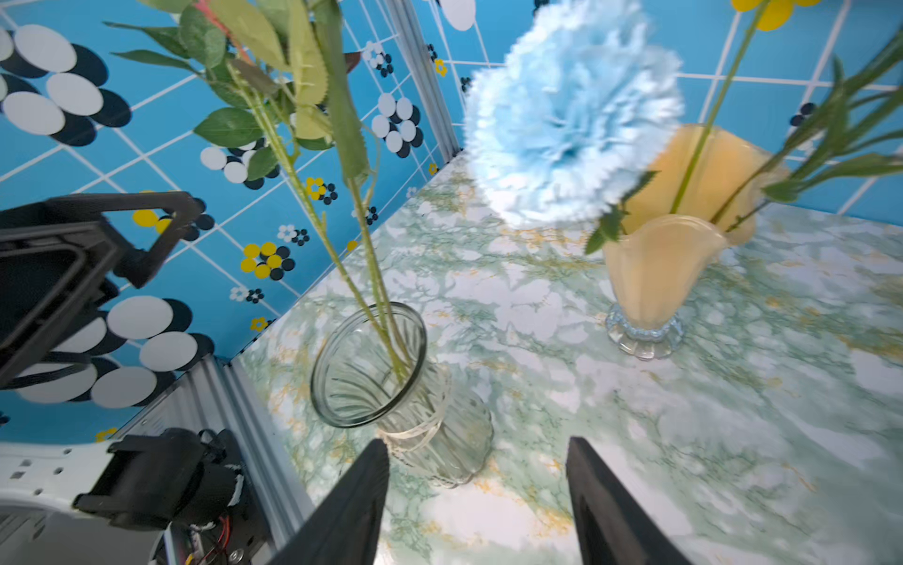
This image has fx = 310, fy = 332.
Question: If I tell the robot to shift its gripper rightward in the camera frame, will that help it reach the yellow vase?
Answer: yes

Question: If only the gripper can be moved, which way, left or right, should it go in the camera image to line up with the yellow vase?
Answer: right

